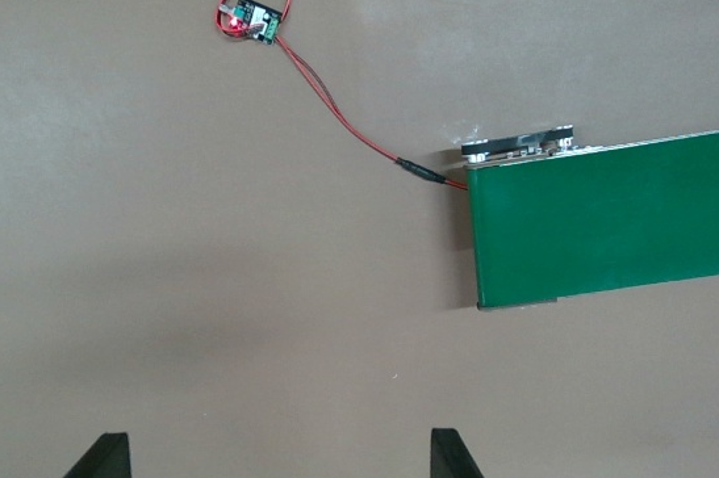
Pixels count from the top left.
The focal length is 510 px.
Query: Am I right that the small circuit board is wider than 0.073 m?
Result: No
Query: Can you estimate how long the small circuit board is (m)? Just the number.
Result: 0.050
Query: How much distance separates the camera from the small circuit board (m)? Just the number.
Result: 0.541
